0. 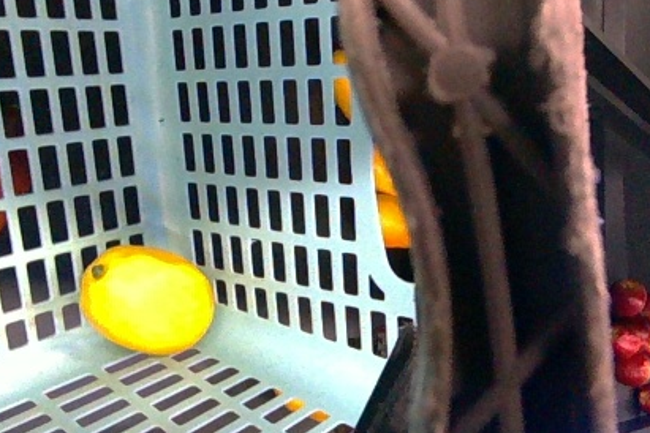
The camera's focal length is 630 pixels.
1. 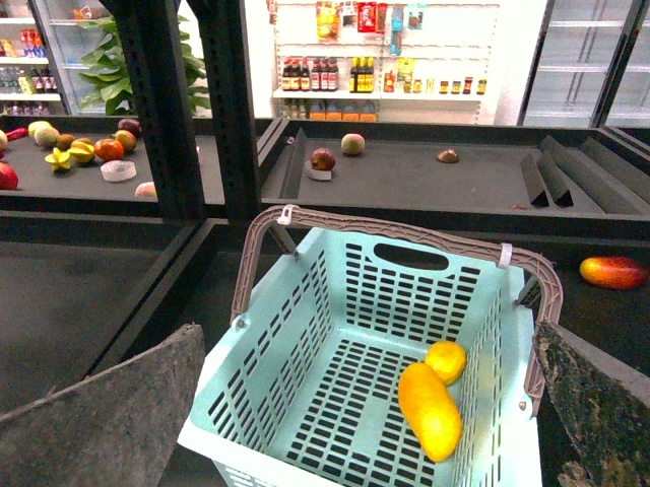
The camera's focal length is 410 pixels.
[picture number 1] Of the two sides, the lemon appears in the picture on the right.
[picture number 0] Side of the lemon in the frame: left.
